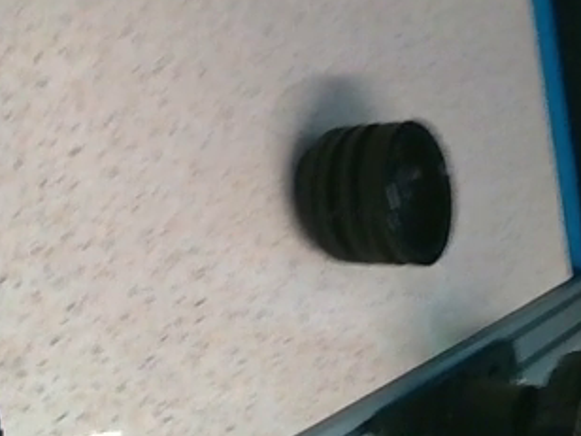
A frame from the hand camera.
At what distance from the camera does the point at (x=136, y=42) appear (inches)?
~15.3 inches
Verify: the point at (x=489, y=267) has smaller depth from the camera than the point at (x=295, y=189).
nope
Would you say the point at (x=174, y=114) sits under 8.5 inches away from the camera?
nope
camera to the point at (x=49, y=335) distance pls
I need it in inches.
~13.7 inches
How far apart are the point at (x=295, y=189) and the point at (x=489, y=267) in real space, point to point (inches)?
~9.9 inches
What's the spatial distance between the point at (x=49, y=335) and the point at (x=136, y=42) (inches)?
~6.2 inches
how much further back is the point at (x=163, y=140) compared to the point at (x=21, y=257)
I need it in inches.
~2.4 inches
